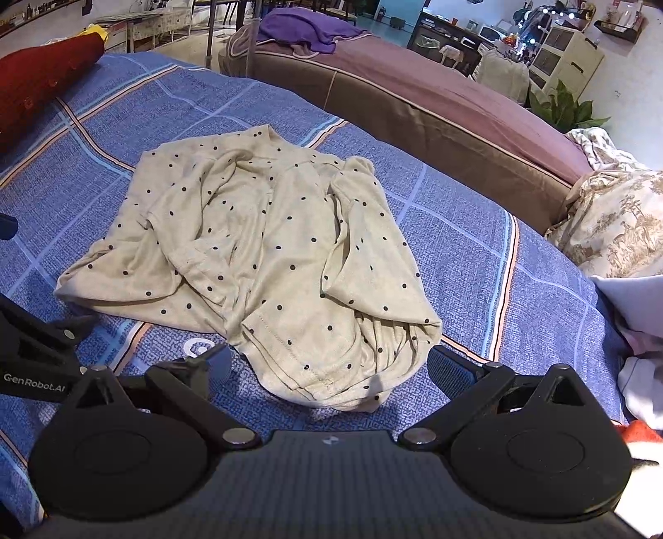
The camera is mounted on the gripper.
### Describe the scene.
A cream garment with dark polka dots lies crumpled on a blue patterned cover, with a black two-jawed gripper in front of it. Behind it is a long padded piece of furniture with a mauve top, and farther back are a green plant, a pale cabinet and some cluttered furniture.

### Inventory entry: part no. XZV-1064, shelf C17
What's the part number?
The part number is XZV-1064.

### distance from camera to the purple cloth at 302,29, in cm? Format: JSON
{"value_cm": 69.0}

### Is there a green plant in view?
Yes, there is a leafy green plant near the upper right.

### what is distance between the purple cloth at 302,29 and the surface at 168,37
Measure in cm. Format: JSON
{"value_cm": 260.8}

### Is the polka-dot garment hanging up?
No, it's lying flat.

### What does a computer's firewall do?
A firewall monitors network traffic and blocks connections that its rules don't allow.

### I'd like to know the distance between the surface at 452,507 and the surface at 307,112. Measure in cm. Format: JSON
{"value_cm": 48.9}

